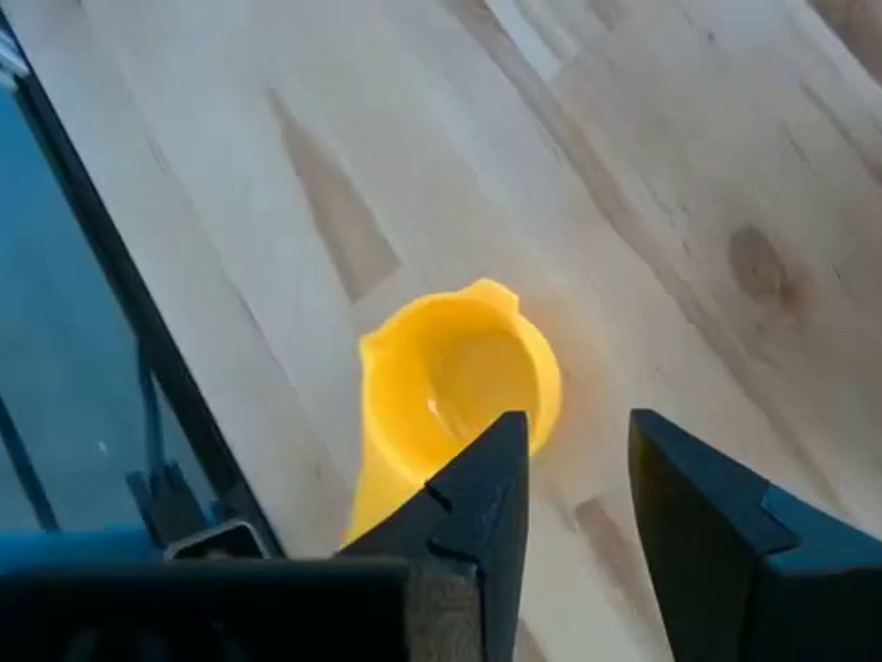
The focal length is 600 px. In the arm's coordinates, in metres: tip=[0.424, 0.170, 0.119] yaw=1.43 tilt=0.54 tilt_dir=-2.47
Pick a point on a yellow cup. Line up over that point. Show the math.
Yellow cup: at (456, 357)
Where the gripper would land: (687, 383)
Error right in the picture ≈ -0.090 m
Error up in the picture ≈ 0.008 m
Picture right, in the arm's axes = (cos(yaw), sin(yaw)) = (cos(1.43), sin(1.43)) = (0.140, 0.990)
Picture up, in the arm's axes = (-sin(yaw), cos(yaw)) = (-0.990, 0.140)
Move = error right × picture right + error up × picture up = -0.090 × (0.140, 0.990) + 0.008 × (-0.990, 0.140) = (-0.021, -0.088) m
Goal = tip + move = (0.424, 0.170) + (-0.021, -0.088) = (0.403, 0.082) m
Distance to move = √((-0.021)² + (-0.088)²) = 0.090 m
Lined up to begin with (within 0.02 m)? 0.090 ≥ 0.02, so no
